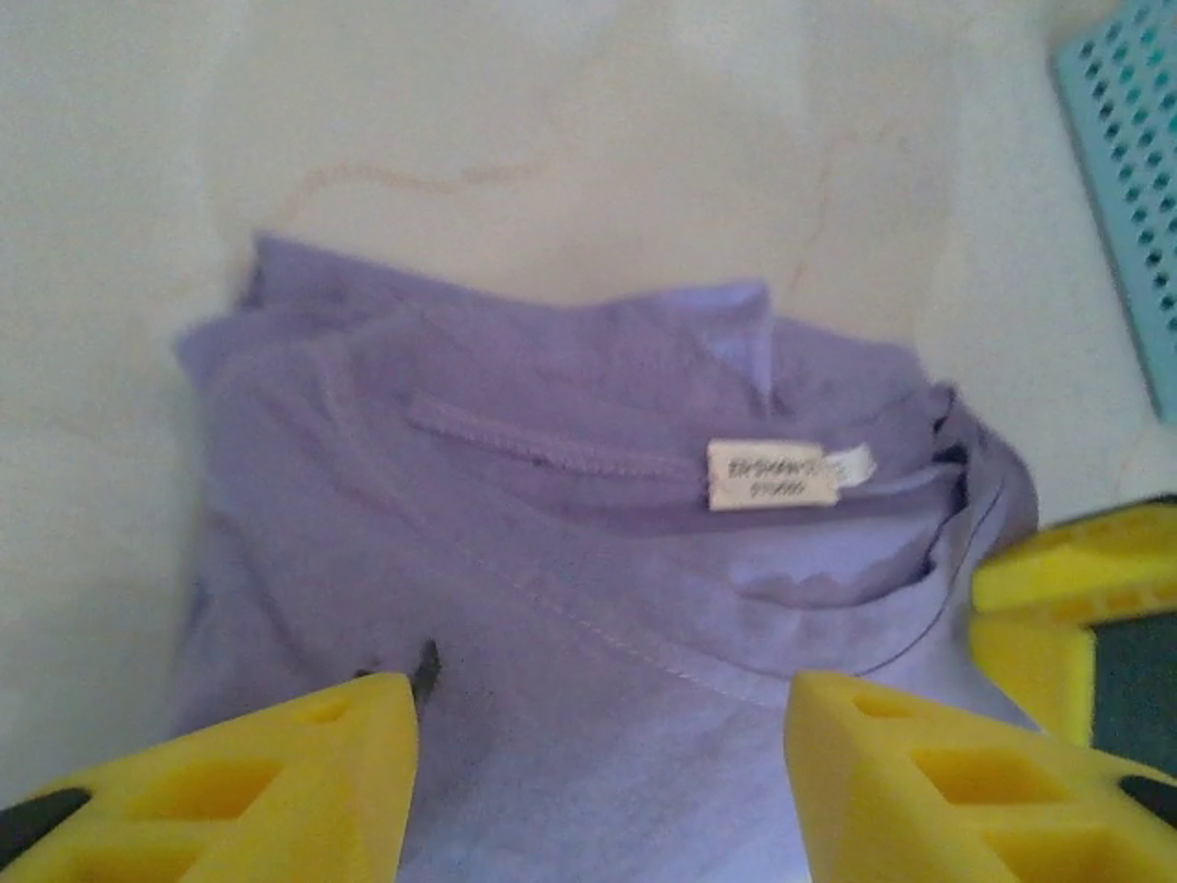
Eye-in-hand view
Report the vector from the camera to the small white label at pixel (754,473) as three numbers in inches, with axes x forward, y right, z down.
(7.4, 1.7, 0.3)

